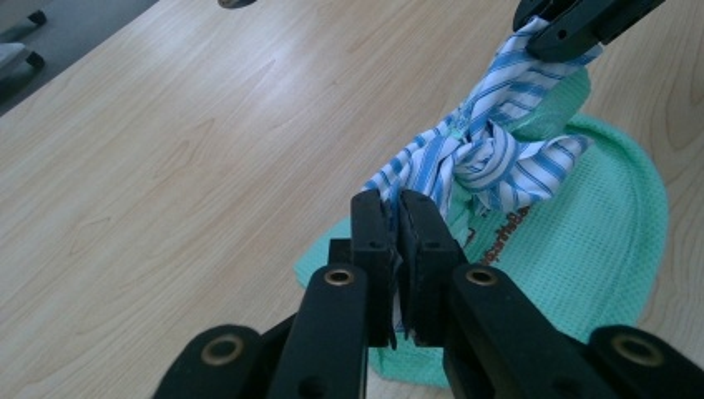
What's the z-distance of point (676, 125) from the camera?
20.9 cm

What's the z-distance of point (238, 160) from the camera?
24.9 cm

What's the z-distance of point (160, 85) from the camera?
30.4 cm

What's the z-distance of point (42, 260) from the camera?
23.1 cm

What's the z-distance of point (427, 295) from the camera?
7.7 cm

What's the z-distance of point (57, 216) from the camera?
24.8 cm

